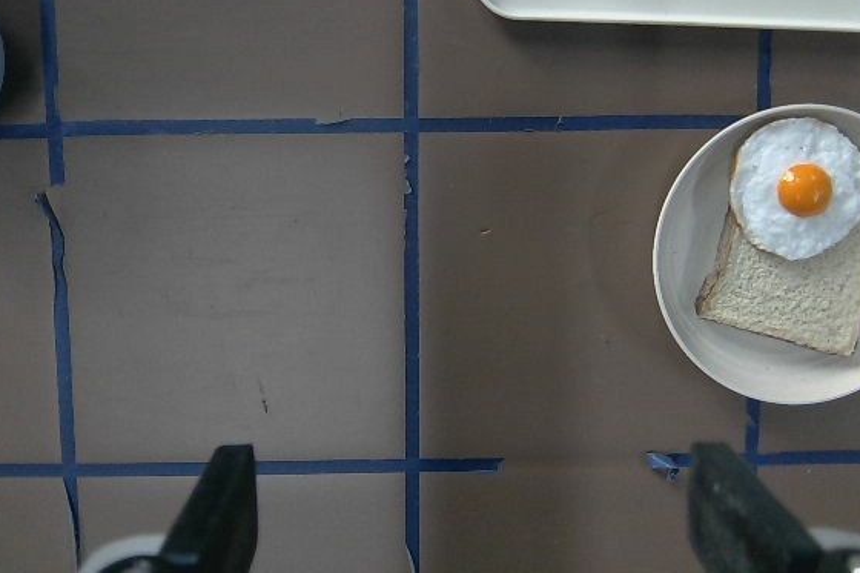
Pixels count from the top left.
A puck slides from the plate near (760, 366) horizontally toward the left border of the image. Will it go over the image's central vertical line? yes
Is the plate near (760, 366) closer to the left or right edge of the photo? right
